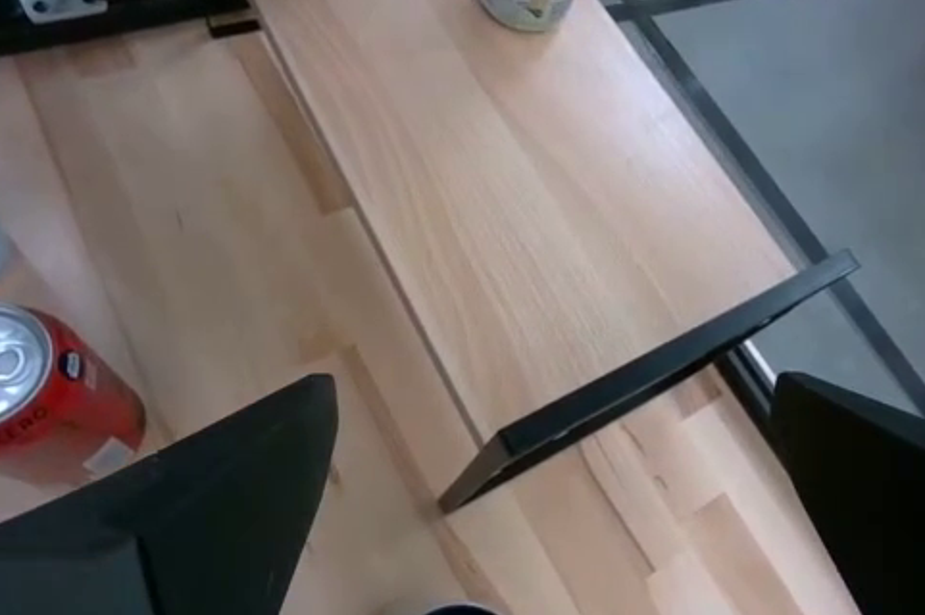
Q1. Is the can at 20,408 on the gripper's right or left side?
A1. Left.

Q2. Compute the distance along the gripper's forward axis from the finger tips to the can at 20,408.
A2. Roughly 114 mm.

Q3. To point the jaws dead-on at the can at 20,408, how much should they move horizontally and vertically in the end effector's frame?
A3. 201 mm left / 69 mm down.

